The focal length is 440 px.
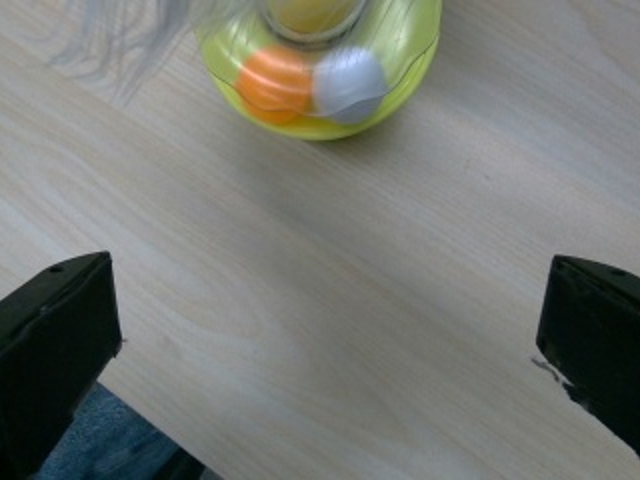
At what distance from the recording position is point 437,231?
0.615ft

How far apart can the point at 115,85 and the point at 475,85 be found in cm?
16.4

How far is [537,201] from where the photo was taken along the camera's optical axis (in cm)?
18.7

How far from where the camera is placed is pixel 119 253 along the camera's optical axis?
0.194 metres

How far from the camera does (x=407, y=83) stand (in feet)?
0.490

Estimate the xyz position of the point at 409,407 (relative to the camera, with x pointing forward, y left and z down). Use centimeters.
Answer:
(18.3, -3.7, 6.9)

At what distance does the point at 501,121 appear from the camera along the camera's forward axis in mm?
189

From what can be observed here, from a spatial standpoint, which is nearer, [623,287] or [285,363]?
[623,287]

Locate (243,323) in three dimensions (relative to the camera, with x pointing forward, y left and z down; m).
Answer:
(0.189, 0.034, 0.036)

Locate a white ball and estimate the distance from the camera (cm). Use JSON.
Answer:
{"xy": [349, 83], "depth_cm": 14.1}

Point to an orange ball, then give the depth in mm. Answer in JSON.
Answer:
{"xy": [275, 83], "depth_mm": 142}

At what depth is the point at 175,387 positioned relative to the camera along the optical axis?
18.8cm

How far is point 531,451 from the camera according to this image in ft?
0.590

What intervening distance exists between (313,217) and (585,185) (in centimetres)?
11.3

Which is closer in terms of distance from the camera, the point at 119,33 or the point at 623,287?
the point at 623,287

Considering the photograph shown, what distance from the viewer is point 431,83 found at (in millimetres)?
192

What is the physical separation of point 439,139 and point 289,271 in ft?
0.282

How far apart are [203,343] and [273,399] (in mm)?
39
